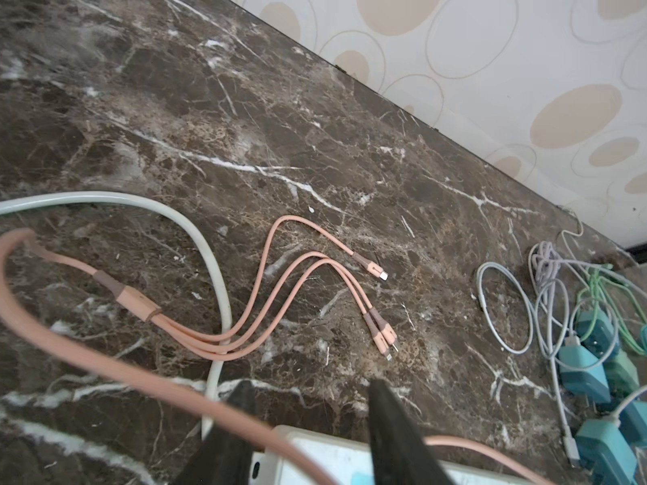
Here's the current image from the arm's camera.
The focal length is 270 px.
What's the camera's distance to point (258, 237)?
About 21.5 centimeters.
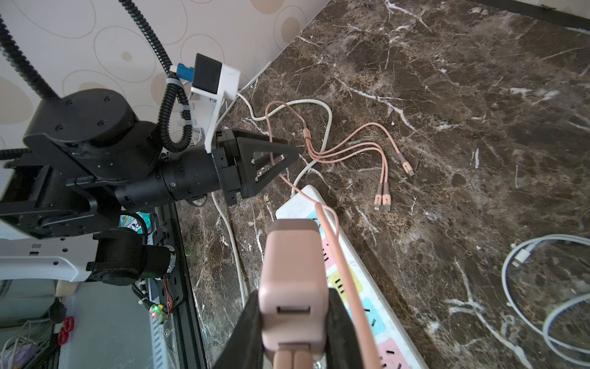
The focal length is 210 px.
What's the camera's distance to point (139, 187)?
About 21.0 centimeters.
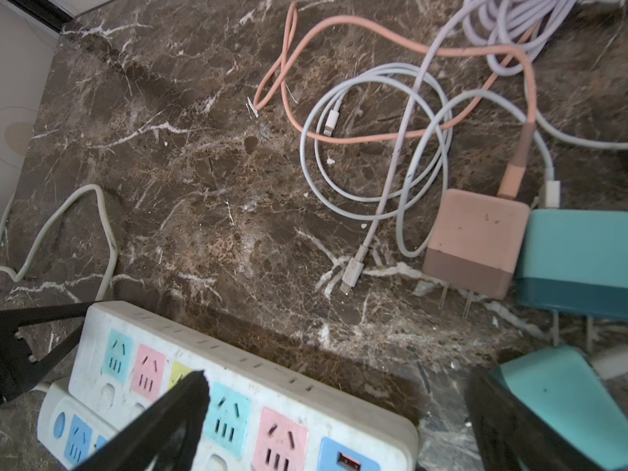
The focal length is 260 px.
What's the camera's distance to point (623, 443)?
About 9.2 centimeters.
